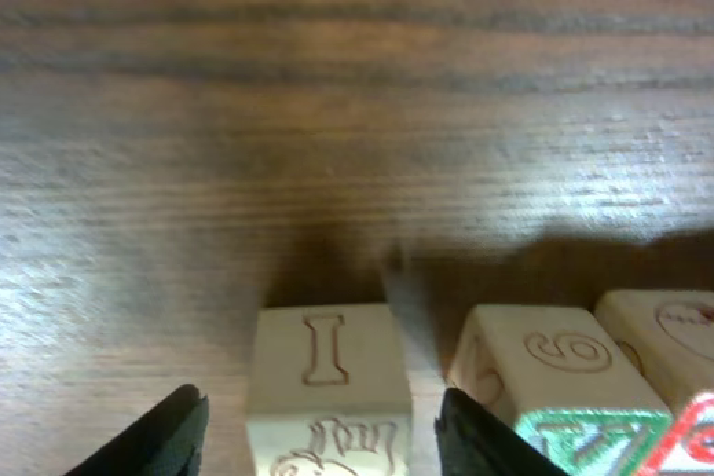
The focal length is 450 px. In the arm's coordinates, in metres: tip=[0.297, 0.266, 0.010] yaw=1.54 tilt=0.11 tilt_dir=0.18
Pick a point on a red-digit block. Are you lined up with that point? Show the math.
Red-digit block: at (541, 361)
Where the gripper would land: (318, 410)
Error right in the picture ≈ 0.046 m
Error up in the picture ≈ 0.012 m
Picture right, in the arm's axes = (cos(yaw), sin(yaw)) = (cos(1.54), sin(1.54)) = (0.031, 1.000)
Picture up, in the arm's axes = (-sin(yaw), cos(yaw)) = (-1.000, 0.031)
Move = error right × picture right + error up × picture up = 0.046 × (0.031, 1.000) + 0.012 × (-1.000, 0.031) = (-0.011, 0.046) m
Target = tip + move = (0.297, 0.266) + (-0.011, 0.046) = (0.286, 0.312) m
Distance to move = √((-0.011)² + 0.046²) = 0.047 m
Lined up (within 0.02 m)? 0.047 ≥ 0.02, so no
